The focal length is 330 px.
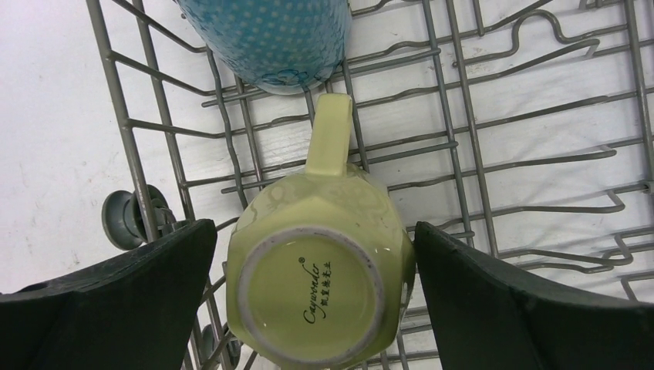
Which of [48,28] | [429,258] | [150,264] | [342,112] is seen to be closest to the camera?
[150,264]

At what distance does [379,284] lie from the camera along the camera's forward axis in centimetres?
10.3

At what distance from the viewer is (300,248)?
0.346ft

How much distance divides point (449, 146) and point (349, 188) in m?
0.11

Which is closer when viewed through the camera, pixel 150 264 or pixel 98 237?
pixel 150 264

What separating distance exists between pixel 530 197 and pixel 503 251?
39 mm

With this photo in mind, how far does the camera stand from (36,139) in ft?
0.80

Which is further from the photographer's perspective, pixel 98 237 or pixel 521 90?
pixel 98 237

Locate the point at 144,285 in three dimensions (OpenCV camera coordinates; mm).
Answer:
(-50, 27, 92)

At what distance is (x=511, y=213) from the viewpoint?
0.22 meters

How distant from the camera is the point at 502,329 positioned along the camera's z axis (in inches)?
2.93

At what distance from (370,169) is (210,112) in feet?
0.38

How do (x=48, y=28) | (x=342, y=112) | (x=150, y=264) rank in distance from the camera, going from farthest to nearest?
(x=48, y=28) → (x=342, y=112) → (x=150, y=264)

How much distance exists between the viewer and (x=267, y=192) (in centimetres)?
12.6

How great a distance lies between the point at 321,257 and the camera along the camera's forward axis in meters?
0.10

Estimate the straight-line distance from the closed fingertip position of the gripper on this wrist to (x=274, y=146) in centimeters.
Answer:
9.3

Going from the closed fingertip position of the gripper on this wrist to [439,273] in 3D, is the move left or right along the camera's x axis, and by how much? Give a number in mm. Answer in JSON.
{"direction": "right", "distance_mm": 44}

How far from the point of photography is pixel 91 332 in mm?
71

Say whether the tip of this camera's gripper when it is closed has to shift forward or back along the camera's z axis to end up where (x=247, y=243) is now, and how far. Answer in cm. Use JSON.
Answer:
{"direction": "back", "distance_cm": 4.0}

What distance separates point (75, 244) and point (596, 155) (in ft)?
1.20

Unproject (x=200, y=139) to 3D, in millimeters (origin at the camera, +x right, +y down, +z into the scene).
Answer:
(-86, -34, 229)

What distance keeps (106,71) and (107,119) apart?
0.12 m

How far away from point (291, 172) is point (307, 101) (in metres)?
0.05

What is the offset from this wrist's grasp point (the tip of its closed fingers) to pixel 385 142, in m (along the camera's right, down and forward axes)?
(0.045, -0.048, 0.070)

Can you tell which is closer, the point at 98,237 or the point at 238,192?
the point at 238,192

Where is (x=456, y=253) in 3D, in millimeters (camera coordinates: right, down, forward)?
(40, 20, 102)

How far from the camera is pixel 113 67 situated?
0.14 metres
